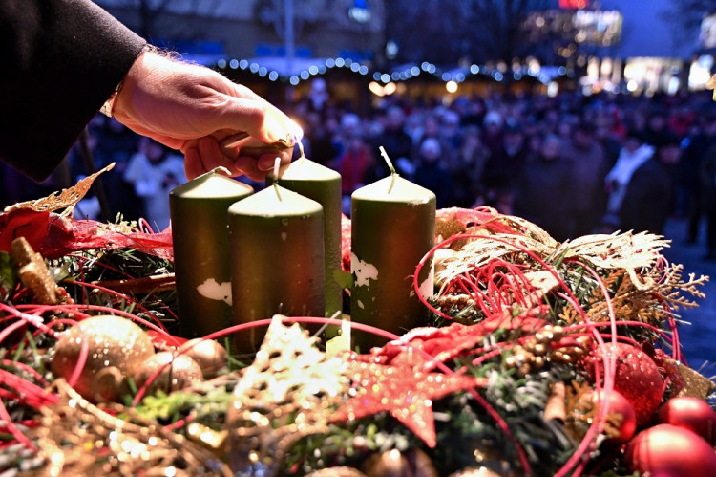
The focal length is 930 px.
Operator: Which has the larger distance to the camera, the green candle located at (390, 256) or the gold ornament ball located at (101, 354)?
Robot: green candle
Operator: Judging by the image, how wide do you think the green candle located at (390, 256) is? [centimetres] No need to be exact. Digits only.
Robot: 8
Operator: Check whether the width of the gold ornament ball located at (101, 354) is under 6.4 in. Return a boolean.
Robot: true
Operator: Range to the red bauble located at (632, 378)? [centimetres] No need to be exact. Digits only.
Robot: 78
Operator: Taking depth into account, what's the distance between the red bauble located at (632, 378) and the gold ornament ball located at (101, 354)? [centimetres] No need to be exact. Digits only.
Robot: 44
